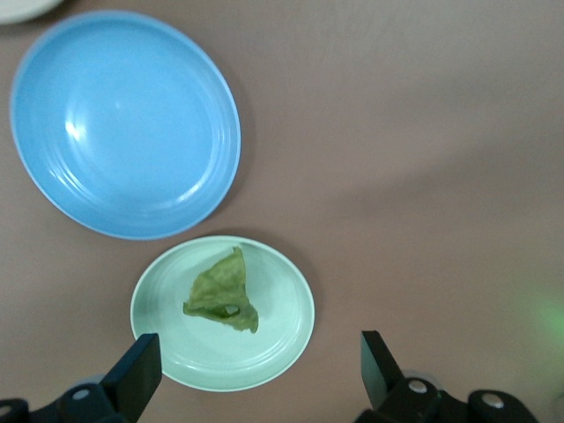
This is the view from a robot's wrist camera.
[request] Would the blue plate at (126, 129) appear on the left or right if this photo were shown unmirrored?
[A] left [B] right
[reply] [A] left
[request] Which way should I slide the crop box to centre the blue plate at (126, 129), right or left?
[A] right [B] left
[reply] [B] left
